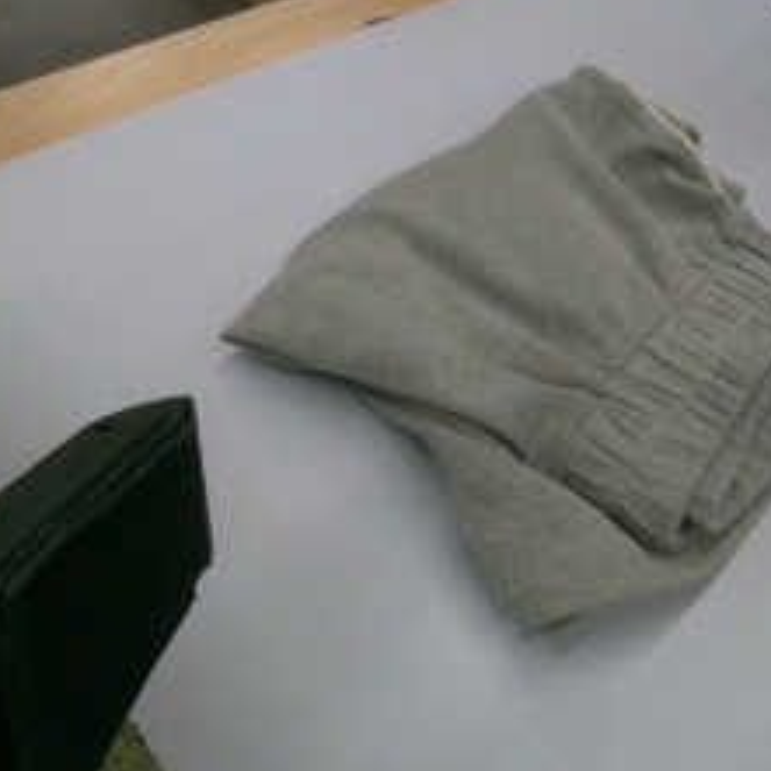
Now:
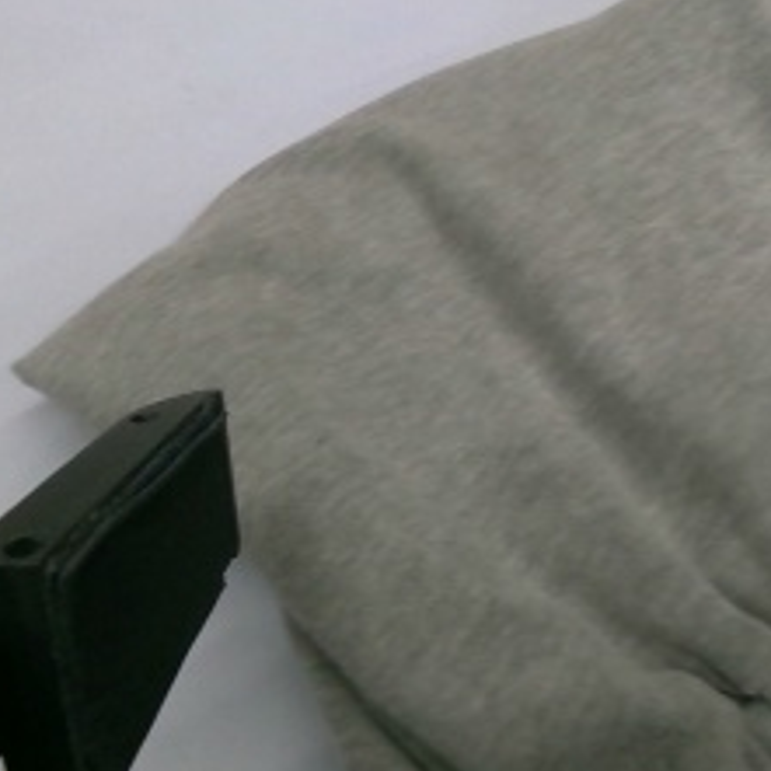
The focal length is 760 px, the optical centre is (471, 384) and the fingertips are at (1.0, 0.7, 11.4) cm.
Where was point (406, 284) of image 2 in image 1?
[407, 273]
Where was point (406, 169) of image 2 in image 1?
[392, 223]
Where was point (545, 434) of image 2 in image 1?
[490, 323]
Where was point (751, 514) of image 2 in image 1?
[586, 330]
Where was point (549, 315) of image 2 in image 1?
[481, 274]
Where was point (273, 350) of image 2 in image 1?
[353, 306]
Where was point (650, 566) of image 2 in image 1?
[548, 358]
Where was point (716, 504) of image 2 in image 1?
[572, 331]
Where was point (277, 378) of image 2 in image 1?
[357, 319]
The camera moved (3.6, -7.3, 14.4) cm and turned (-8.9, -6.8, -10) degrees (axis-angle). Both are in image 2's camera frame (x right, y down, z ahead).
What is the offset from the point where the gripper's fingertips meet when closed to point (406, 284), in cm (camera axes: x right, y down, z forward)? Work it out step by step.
Match in image 1: (407, 273)
Lens distortion: small
Corrected for the turn = (407, 273) rotated by (8.9, 6.8, 10) degrees = (528, 147)
Shift in y = 147 - 284 = -137 px
Pixels from centre = 147 - 384 = -237 px
Depth = (focal length · move down - pixels from centre · move ahead) / shift = (760 · (-7.3) - (-237) · 14.4) / (-137) = (-5548 - (-3412.8)) / (-137) = -2135.2 / (-137) = 15.6 cm
Right of the camera = (x - centre x) · depth / focal length = (406 - 471) · 15.6 / 760 = -1.3 cm
Down from the camera = (y - centre y) · depth / focal length = (284 - 384) · 15.6 / 760 = -2.1 cm
Offset = (right, down, depth) - fingertips = (-1.3, -2.1, 15.6) - (1.0, 0.7, 11.4) = (-2.3, -2.8, 4.2) cm
Is that point where the fingertips would close? no
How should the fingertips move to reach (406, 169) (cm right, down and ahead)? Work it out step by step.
Match in image 1: (392, 223)
Lens distortion: small
Corrected for the turn = (392, 223) rotated by (8.9, 6.8, 10) degrees = (522, 92)
Shift in x = 522 - 406 = 116 px
Pixels from centre = 522 - 471 = 51 px
Depth = (focal length · move right - pixels from centre · move ahead) / shift = (760 · 3.6 - 51 · 14.4) / 116 = (2736 - 734.4) / 116 = 2001.6 / 116 = 17.3 cm
Right of the camera = (x - centre x) · depth / focal length = (406 - 471) · 17.3 / 760 = -1.5 cm
Down from the camera = (y - centre y) · depth / focal length = (169 - 384) · 17.3 / 760 = -4.9 cm
Offset = (right, down, depth) - fingertips = (-1.5, -4.9, 17.3) - (1.0, 0.7, 11.4) = (-2.5, -5.6, 5.9) cm
Is that point where the fingertips would close? no
